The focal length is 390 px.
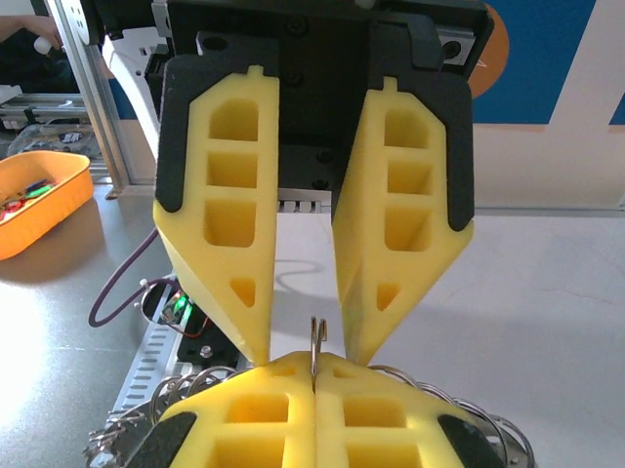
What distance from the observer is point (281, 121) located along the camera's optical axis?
0.418ft

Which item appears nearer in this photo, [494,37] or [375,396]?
[375,396]

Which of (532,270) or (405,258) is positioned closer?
(405,258)

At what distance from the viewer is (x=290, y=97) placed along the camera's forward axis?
119mm

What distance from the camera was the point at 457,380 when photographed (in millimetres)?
419

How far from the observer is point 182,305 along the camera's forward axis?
1.550 feet

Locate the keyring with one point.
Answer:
[315,341]

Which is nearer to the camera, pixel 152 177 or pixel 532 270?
pixel 532 270

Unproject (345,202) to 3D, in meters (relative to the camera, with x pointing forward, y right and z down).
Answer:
(0.118, 0.011, -0.010)

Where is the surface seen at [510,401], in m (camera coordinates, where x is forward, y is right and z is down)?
(0.400, 0.210, 0.176)

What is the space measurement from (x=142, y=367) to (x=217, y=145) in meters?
0.417

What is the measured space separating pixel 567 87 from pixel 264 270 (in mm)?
764

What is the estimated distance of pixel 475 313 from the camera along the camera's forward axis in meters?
0.496

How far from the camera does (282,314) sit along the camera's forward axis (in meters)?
0.492

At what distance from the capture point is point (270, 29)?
0.101m

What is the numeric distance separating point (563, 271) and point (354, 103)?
584 mm

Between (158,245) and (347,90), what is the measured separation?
547 mm

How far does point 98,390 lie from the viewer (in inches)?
15.92
